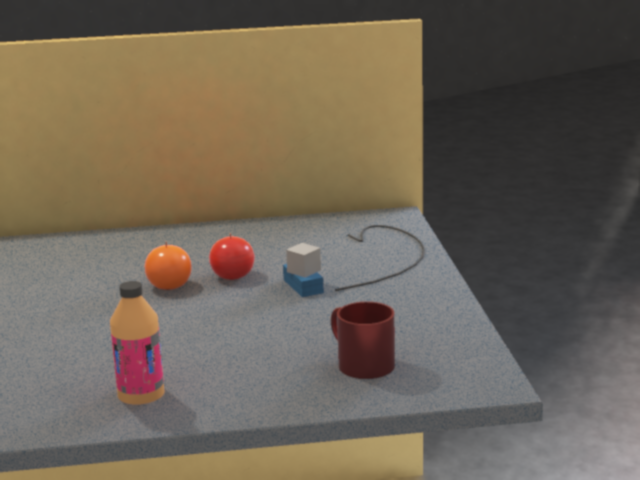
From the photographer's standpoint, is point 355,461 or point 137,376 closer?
point 137,376

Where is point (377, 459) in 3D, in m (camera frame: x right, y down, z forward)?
(0.124, 0.472, 2.516)

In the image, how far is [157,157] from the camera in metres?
2.223

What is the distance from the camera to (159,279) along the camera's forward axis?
1.932 metres

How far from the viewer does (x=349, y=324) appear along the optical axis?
161.9 centimetres

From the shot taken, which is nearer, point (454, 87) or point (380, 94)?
point (380, 94)

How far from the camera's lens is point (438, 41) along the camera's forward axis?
5.598 meters

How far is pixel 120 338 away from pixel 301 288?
42.5 centimetres

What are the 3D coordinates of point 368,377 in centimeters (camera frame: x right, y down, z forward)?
(6.8, 19.3, 163.9)

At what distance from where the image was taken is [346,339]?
163.2 centimetres

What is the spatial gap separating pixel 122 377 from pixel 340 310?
31.8cm

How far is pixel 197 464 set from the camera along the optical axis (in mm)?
2464

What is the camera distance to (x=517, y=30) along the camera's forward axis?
19.195 ft

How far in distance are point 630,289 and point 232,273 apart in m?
1.826

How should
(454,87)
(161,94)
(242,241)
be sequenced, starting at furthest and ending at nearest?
(454,87), (161,94), (242,241)

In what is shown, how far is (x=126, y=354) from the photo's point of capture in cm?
156.8

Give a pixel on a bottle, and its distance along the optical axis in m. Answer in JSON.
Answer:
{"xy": [136, 347], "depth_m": 1.563}

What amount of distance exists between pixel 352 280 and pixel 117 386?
0.518 meters
